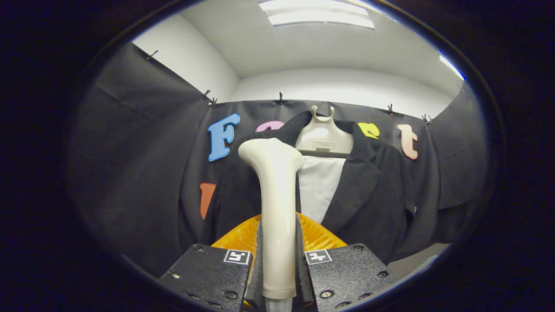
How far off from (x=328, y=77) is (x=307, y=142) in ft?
4.807

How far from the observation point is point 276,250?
3.38 inches

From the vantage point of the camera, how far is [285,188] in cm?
13.0

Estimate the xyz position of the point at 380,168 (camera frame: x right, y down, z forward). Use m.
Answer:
(0.191, 0.022, 0.219)

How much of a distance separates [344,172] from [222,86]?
1955 millimetres

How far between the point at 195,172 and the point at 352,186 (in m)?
0.844

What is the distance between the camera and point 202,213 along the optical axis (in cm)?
68.3

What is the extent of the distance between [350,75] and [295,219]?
68.17 inches

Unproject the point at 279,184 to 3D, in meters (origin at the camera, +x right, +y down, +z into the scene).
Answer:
(-0.002, 0.029, 0.131)

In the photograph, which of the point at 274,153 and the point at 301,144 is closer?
the point at 274,153

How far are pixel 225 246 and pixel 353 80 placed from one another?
165.3cm

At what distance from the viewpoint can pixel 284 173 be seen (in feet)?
0.462

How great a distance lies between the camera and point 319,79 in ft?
4.186

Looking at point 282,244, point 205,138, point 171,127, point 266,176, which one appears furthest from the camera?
point 205,138

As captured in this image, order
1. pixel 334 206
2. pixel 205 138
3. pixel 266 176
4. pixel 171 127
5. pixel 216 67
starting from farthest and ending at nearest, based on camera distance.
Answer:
pixel 216 67 > pixel 205 138 > pixel 171 127 > pixel 334 206 > pixel 266 176

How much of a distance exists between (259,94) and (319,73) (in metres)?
0.803

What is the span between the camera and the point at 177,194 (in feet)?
2.116

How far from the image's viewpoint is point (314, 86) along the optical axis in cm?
124.9

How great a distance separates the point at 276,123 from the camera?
85.3 cm

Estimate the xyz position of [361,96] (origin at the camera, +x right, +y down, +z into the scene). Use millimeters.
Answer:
(730, -646, 992)

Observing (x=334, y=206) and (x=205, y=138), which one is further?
(x=205, y=138)

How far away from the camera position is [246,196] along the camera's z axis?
0.742 feet

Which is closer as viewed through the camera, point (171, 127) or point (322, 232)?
point (322, 232)
